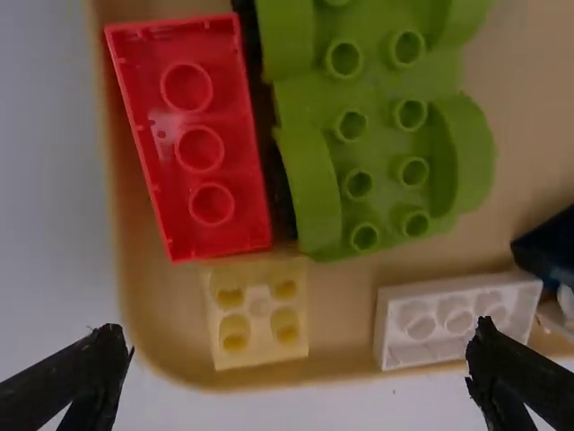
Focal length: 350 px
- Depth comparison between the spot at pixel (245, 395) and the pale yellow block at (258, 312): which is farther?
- The spot at pixel (245, 395)
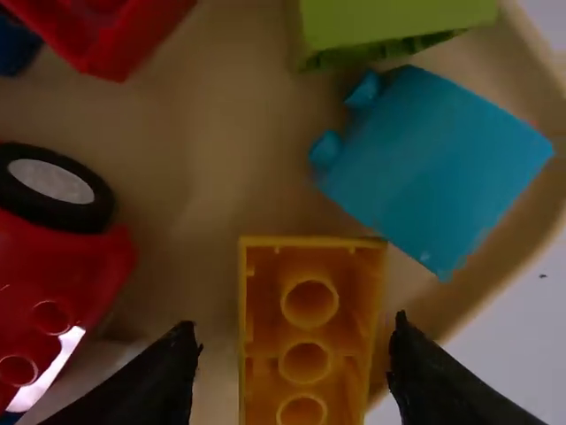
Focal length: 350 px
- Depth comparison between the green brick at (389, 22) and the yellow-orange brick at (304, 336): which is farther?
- The yellow-orange brick
